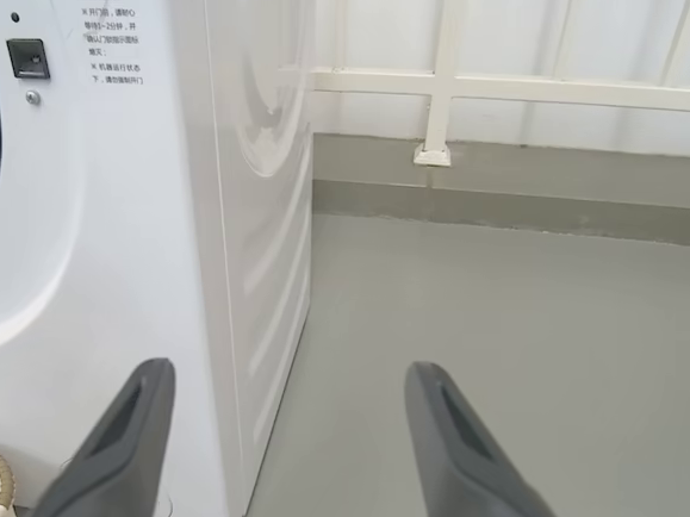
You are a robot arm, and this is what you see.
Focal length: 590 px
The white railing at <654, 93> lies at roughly 104.9 centimeters from the camera.
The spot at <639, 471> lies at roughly 63.8 centimeters from the camera.
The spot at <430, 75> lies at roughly 104.6 centimeters from the camera.
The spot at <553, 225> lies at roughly 106.5 centimeters from the camera.
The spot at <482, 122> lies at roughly 123.2 centimeters from the camera.
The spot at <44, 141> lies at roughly 33.7 centimeters from the camera.
